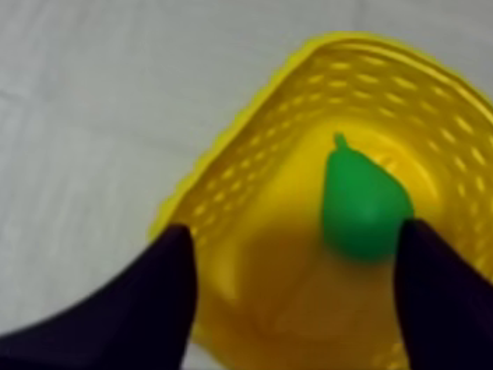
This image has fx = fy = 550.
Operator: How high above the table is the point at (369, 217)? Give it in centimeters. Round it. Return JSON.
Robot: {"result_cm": 4}
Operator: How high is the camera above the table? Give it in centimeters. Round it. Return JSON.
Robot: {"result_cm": 38}
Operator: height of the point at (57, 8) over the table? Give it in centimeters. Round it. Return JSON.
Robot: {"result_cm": 0}
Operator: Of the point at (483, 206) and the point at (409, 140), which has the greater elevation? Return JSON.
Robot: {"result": "point at (483, 206)"}
